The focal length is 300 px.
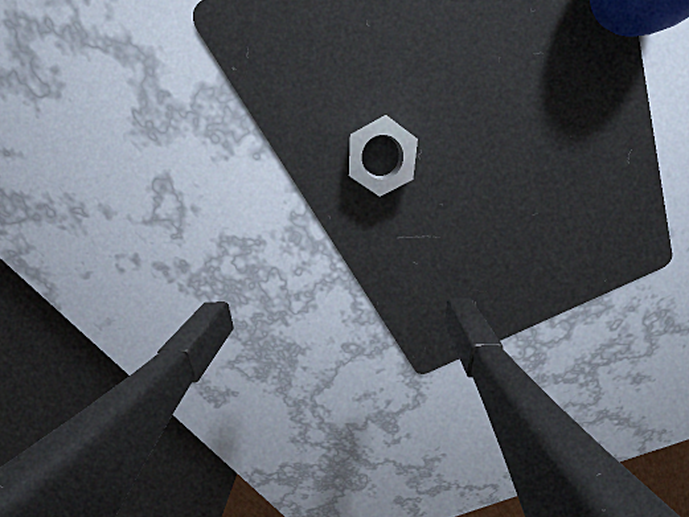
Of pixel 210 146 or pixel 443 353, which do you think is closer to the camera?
pixel 210 146

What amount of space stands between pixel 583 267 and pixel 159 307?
0.328 meters

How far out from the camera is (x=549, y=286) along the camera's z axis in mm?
222

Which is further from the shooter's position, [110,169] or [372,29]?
[110,169]

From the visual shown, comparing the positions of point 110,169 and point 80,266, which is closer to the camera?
point 110,169

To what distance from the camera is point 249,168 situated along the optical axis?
0.680 feet

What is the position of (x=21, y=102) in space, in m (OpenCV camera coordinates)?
(-0.187, -0.091, 0.202)

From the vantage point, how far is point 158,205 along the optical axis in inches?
8.62

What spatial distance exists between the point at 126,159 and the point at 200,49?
0.083 metres

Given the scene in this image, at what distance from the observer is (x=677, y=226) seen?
204 mm

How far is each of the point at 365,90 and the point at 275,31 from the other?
0.187ft

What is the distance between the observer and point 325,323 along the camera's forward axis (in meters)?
0.246

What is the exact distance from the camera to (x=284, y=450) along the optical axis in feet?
0.985

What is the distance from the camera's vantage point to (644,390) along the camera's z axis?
257 mm

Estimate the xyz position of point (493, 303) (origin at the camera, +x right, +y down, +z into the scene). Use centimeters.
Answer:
(12.1, 3.7, 23.0)

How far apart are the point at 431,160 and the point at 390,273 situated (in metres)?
0.083

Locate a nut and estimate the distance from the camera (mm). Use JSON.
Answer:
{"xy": [406, 155], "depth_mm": 177}

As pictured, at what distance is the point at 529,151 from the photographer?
0.191 m
